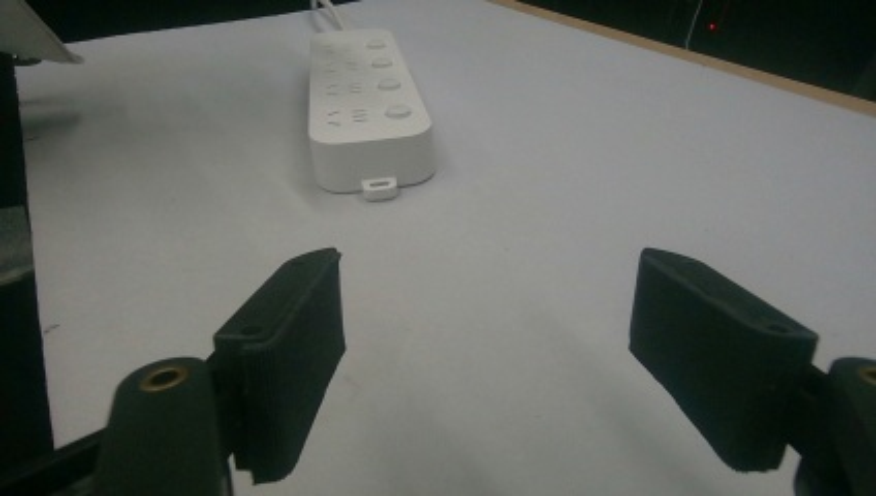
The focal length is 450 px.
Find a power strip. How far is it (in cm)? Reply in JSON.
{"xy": [372, 153], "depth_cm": 23.3}
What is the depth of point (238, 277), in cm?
19.6
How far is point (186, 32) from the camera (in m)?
0.473
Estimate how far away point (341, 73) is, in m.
0.301
